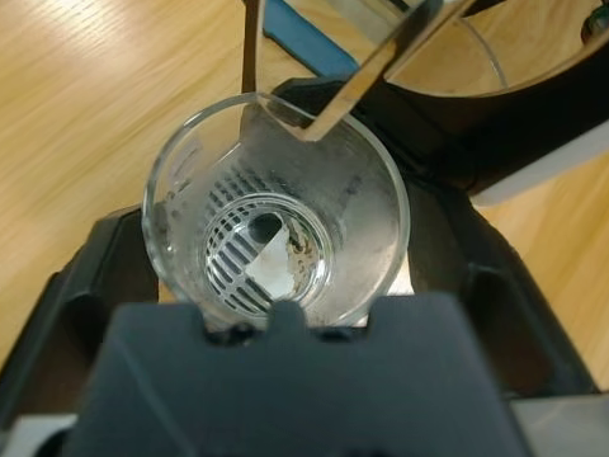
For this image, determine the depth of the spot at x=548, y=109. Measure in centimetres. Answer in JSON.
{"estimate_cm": 7.8}

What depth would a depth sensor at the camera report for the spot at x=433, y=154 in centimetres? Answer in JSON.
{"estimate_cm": 10.6}

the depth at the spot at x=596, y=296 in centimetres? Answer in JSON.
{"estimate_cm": 24.6}

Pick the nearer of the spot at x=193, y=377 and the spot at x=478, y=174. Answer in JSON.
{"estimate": "spot at x=193, y=377"}

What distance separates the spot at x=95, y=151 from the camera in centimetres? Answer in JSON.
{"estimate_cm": 20.2}

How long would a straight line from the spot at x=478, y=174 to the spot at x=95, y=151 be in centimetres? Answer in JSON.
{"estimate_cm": 19.3}

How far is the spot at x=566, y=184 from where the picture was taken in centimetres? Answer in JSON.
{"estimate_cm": 26.5}

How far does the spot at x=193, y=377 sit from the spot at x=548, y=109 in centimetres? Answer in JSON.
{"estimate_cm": 8.2}

